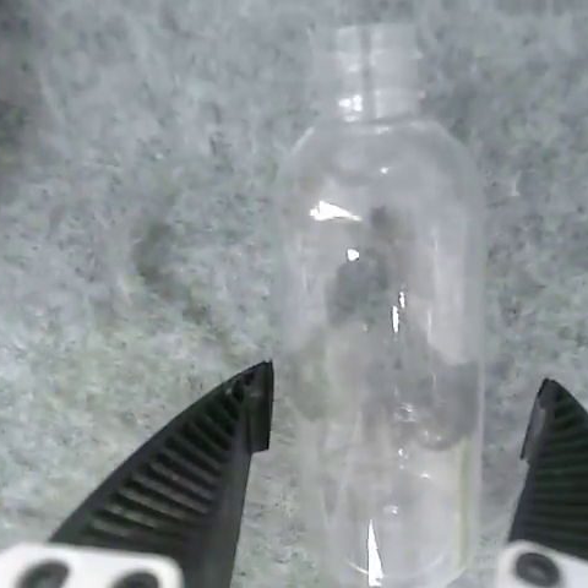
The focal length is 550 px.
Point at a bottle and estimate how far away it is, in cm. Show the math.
Position in the image: (381, 370)
Opposite edges: (282, 304), (482, 306)
Size in the image = sqrt((482 - 282)^2 + (306 - 304)^2) = 200 px
Physical size: about 4.8 cm
Distance from the camera = focal length * physical size / size in the image = 550 * 4.8 / 200 = 13.2 cm
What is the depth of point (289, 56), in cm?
11.6
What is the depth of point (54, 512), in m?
0.159
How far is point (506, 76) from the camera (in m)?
0.117
